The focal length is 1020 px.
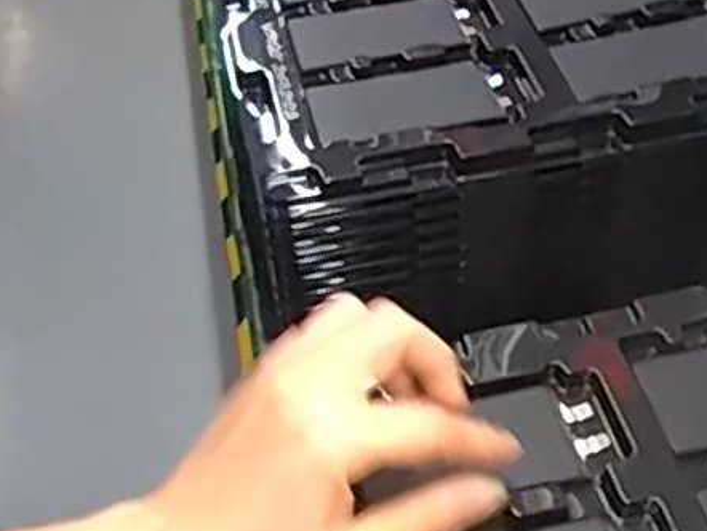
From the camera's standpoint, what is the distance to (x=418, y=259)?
465 mm

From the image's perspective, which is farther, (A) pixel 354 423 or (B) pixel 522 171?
(B) pixel 522 171

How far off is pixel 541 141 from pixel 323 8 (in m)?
0.15

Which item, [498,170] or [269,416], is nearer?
[269,416]

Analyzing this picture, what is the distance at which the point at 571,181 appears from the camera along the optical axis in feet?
1.48

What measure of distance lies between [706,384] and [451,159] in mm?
136

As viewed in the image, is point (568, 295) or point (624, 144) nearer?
point (624, 144)

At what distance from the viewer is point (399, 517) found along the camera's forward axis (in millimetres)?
347

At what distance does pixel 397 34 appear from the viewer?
0.49m

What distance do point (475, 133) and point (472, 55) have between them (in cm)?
6.5

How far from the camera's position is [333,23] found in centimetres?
50.5

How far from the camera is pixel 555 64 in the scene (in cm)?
47.4

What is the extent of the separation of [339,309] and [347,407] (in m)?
0.04

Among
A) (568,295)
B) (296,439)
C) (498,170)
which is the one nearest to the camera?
(296,439)

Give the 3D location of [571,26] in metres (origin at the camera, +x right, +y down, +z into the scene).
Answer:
(0.106, -0.117, 0.493)

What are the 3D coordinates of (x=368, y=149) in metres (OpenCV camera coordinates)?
(0.007, -0.050, 0.437)

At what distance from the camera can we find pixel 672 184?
0.46 m

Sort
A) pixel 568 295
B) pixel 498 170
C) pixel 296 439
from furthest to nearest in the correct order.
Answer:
pixel 568 295 → pixel 498 170 → pixel 296 439

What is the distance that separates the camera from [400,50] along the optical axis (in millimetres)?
486

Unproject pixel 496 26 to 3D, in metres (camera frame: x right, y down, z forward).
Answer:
(0.070, -0.117, 0.492)

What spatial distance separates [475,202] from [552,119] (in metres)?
0.05

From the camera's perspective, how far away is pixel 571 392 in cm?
41.6

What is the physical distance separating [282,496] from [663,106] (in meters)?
0.24
